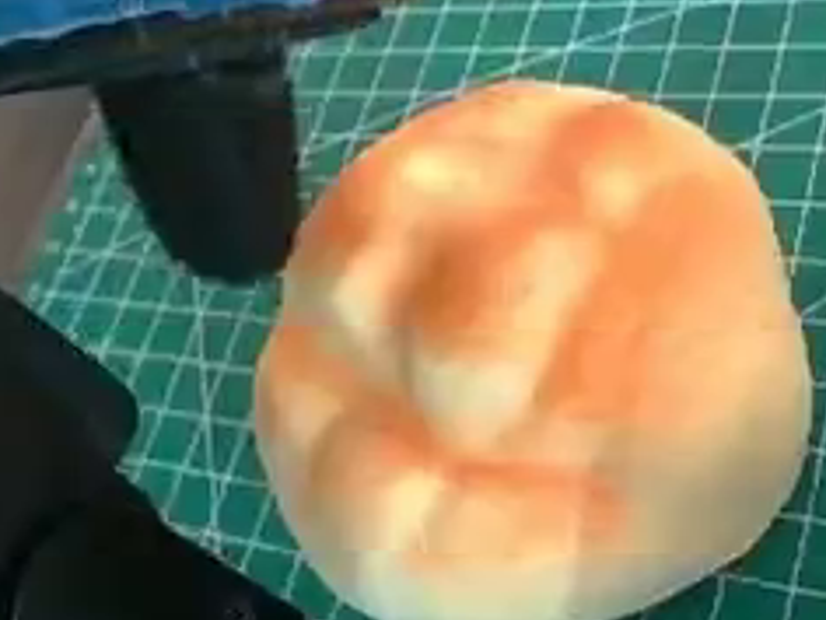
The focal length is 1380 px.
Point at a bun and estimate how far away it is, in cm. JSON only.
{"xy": [530, 362], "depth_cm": 16.5}
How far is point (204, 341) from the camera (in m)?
0.249
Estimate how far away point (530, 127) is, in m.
0.180
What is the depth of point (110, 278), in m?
0.268
